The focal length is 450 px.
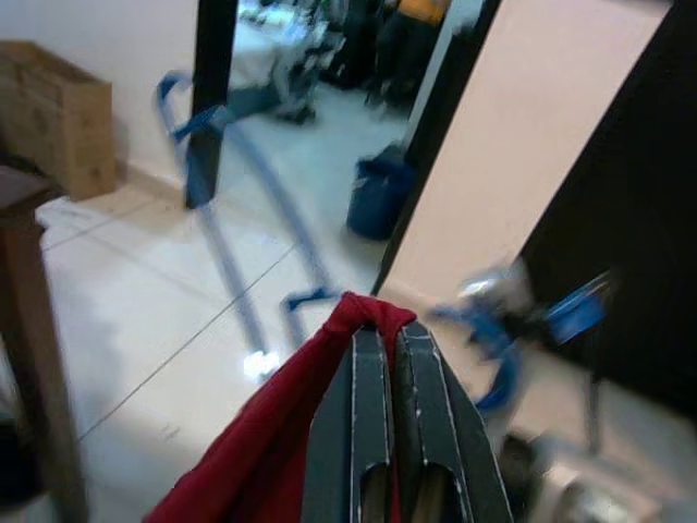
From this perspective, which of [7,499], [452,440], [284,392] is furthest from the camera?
[7,499]

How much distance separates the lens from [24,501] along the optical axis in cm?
78.9

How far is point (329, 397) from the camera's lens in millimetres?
79

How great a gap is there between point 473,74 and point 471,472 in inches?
46.50

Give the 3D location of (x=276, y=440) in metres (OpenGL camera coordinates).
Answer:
(-0.020, -0.046, -0.112)

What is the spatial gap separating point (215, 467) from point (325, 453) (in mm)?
60

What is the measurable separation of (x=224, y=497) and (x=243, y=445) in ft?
0.045

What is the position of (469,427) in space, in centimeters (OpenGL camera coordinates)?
(1.9, -2.8, -7.4)

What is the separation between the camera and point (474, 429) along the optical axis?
0.241 ft

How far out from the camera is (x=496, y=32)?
1.043 metres

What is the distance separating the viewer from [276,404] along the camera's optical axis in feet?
0.360

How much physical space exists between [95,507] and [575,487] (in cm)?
93.4

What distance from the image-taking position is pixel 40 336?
0.535 meters

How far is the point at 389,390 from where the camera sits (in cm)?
8.0

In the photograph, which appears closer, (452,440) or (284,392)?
(452,440)

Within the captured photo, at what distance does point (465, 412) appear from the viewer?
7.6 cm

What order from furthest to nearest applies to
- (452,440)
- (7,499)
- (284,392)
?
(7,499) → (284,392) → (452,440)

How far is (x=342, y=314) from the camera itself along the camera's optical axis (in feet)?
0.354

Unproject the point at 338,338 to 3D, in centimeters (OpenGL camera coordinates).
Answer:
(-0.4, -1.9, -10.8)

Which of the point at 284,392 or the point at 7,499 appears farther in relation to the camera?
the point at 7,499

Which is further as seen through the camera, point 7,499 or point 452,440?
point 7,499
